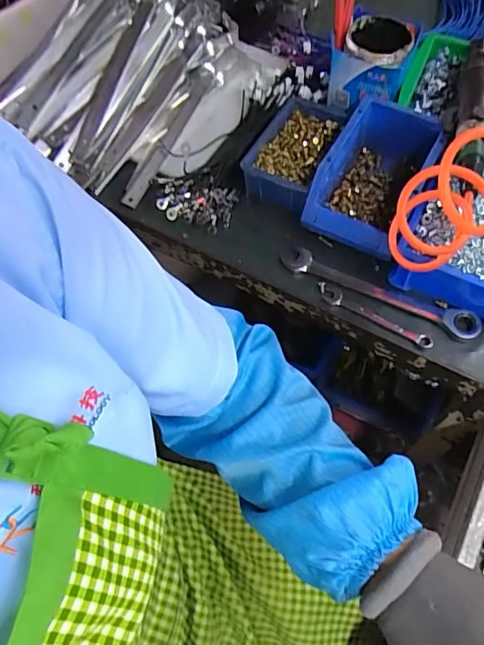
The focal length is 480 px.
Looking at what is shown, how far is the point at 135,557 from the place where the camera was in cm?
25.8

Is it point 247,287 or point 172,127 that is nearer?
point 247,287

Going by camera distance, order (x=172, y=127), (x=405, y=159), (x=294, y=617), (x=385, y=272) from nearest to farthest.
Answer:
(x=294, y=617)
(x=385, y=272)
(x=405, y=159)
(x=172, y=127)

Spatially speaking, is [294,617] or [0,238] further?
[294,617]

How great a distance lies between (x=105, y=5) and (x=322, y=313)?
54.5 centimetres

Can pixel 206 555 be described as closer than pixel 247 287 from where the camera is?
Yes

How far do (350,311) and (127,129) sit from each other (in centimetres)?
38.7

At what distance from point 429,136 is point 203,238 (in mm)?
299

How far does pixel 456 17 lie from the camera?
0.747m

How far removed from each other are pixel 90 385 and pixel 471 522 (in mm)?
375

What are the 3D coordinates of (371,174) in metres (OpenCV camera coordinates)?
(0.171, -0.191, 0.622)

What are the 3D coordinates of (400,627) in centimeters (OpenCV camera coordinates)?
(9.6, 18.6, 27.4)

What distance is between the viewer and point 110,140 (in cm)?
66.8

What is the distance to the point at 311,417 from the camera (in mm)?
355

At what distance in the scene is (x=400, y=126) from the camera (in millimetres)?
585

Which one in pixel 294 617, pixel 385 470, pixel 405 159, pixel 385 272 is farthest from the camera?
pixel 405 159

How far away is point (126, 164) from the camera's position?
65.9 centimetres

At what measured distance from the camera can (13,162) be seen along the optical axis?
21.7cm

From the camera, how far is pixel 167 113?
70.3 cm

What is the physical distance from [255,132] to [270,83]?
100mm

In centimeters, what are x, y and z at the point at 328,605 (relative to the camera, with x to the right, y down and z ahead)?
(9.2, 30.0, 48.5)

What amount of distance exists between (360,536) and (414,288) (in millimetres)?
321

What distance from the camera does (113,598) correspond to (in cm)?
23.9
